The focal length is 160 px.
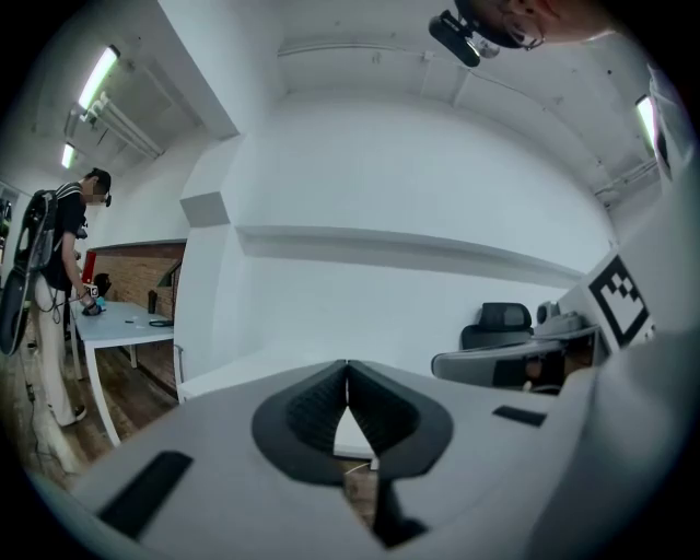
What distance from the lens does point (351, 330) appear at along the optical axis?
0.92 meters

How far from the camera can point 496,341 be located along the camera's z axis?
0.78 m

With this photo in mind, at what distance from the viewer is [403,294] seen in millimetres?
945

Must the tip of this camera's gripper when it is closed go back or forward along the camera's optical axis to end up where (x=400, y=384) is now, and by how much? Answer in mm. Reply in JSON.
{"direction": "back", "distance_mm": 45}

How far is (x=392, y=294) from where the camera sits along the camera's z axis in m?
0.95

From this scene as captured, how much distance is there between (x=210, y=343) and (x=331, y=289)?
0.79 metres

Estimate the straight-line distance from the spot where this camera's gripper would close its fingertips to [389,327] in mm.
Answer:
869

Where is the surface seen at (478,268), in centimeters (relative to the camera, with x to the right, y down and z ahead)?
(87.3, -7.3, 95.4)

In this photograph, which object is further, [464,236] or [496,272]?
[496,272]

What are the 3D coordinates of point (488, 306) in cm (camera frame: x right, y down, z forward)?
(85.5, 17.1, 83.7)

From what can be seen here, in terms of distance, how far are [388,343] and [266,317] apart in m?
0.76

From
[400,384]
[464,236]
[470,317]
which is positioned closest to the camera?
[400,384]

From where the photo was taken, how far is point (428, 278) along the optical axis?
3.134 ft

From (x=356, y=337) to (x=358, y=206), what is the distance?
741 mm

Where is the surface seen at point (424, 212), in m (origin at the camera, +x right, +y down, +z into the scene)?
(0.424, -0.377, 0.850)

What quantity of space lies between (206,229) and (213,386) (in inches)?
38.19

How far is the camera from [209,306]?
782 millimetres

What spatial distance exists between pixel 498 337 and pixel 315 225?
127.8cm

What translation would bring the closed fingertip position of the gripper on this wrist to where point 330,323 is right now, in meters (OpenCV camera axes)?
(-0.118, 0.202, 0.822)

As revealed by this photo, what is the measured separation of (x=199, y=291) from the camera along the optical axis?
0.80m

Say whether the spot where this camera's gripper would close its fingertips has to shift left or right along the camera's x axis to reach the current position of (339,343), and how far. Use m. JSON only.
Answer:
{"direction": "left", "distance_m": 0.067}

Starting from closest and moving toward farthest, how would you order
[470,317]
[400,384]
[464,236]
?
[400,384]
[464,236]
[470,317]

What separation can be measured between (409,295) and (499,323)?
61.6 centimetres

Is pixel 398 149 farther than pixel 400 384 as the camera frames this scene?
Yes

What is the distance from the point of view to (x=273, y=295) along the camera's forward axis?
96.8 centimetres

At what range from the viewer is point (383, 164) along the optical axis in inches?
35.73
